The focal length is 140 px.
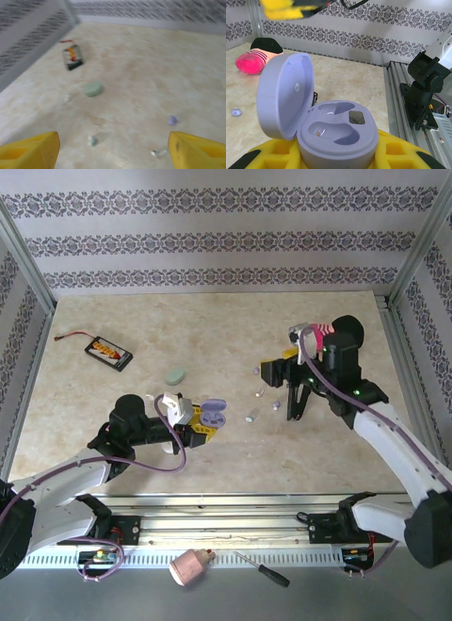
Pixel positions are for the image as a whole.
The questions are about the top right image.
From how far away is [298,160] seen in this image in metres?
0.059

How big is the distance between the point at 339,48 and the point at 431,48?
450 millimetres

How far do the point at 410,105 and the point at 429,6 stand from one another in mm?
426

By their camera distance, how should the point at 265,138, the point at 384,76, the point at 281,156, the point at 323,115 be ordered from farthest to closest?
the point at 384,76 > the point at 265,138 > the point at 323,115 > the point at 281,156

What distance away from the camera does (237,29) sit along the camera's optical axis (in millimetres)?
654

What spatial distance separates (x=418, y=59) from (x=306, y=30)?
0.550 meters

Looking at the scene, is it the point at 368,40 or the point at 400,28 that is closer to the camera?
the point at 400,28

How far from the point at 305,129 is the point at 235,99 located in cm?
40.6

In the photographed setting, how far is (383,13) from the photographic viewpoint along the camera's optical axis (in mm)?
592

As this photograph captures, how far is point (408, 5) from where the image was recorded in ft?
1.832

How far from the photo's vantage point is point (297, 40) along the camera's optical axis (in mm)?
754

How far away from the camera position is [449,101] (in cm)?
46.4

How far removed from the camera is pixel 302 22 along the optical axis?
69.3cm

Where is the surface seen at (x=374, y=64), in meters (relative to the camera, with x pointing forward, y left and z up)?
(0.722, -0.197, 0.112)

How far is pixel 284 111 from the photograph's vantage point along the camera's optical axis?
0.230ft

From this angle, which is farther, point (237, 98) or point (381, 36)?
point (381, 36)

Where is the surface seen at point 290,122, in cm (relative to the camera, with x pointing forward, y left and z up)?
(7.4, 2.5, -2.0)
